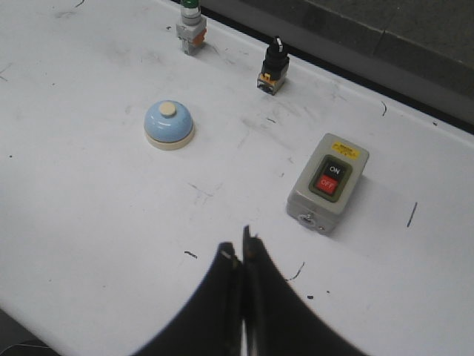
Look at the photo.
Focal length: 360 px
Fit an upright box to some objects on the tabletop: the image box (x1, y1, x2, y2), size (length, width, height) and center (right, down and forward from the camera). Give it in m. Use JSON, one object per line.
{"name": "gray on-off switch box", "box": [287, 134, 369, 234], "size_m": [0.097, 0.055, 0.054], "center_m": [0.099, 0.008, 0.412]}
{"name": "blue round button", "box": [144, 100, 194, 149], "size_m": [0.057, 0.043, 0.043], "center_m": [-0.082, -0.062, 0.443]}

